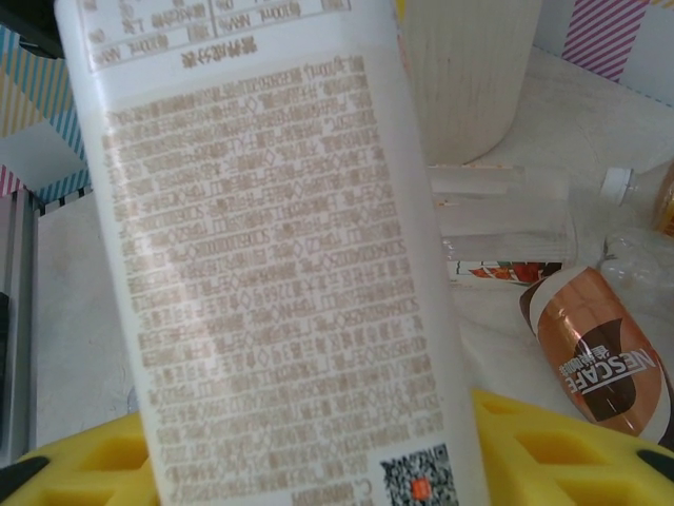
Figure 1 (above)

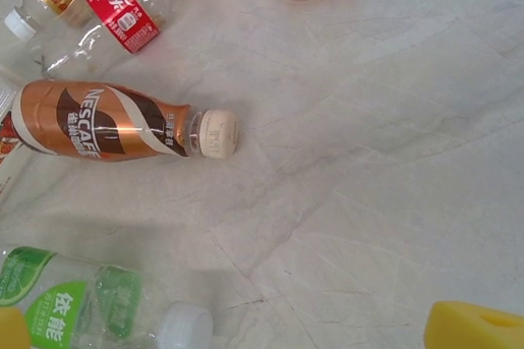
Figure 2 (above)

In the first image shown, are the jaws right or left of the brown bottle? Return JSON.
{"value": "left"}
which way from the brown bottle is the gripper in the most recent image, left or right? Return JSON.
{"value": "right"}
